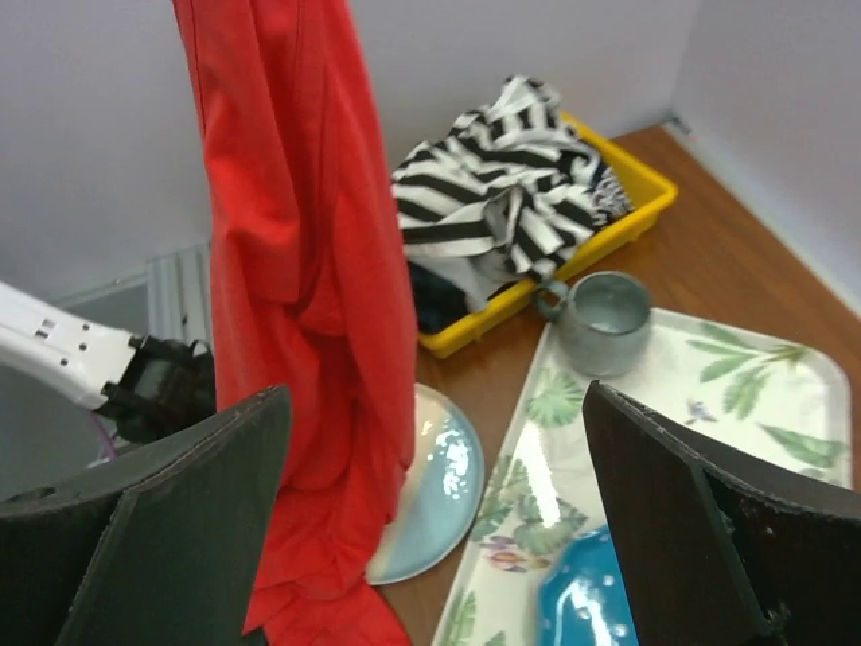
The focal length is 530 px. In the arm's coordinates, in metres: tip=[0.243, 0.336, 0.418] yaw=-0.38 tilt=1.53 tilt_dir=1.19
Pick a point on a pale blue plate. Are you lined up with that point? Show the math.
Pale blue plate: at (444, 485)
Going straight down, the gripper lands at: (475, 621)
Error right in the picture ≈ -0.026 m
Error up in the picture ≈ 0.120 m
Picture right, in the arm's axes = (cos(yaw), sin(yaw)) = (cos(-0.38), sin(-0.38)) = (0.929, -0.371)
Picture up, in the arm's axes = (-sin(yaw), cos(yaw)) = (0.371, 0.929)
Move = error right × picture right + error up × picture up = -0.026 × (0.929, -0.371) + 0.120 × (0.371, 0.929) = (0.020, 0.121) m
New position = tip + move = (0.243, 0.336) + (0.020, 0.121) = (0.263, 0.457) m
Distance to move = √(0.020² + 0.121²) = 0.123 m
Lined up (within 0.02 m)? 0.123 ≥ 0.02, so no
